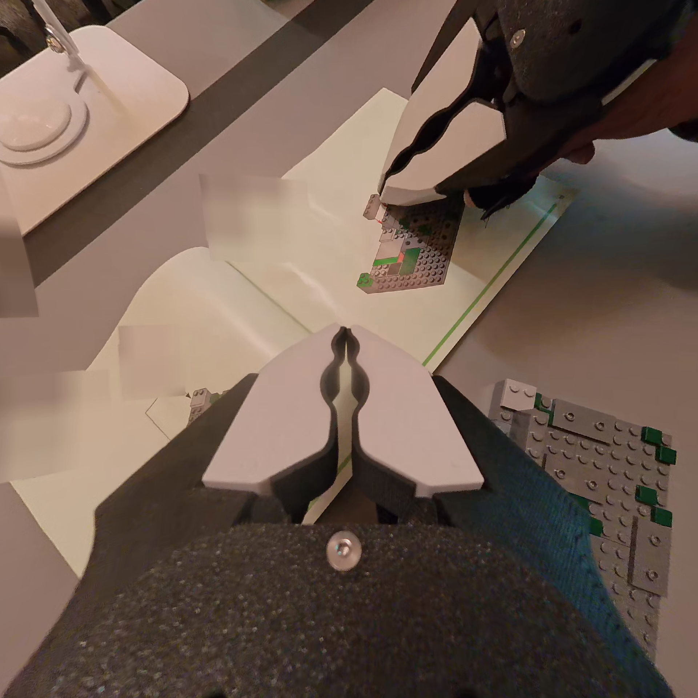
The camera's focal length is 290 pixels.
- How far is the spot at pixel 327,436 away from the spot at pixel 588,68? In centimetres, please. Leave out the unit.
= 15.8
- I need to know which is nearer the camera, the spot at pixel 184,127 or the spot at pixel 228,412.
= spot at pixel 228,412
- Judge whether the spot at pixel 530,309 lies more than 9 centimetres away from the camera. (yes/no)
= Yes
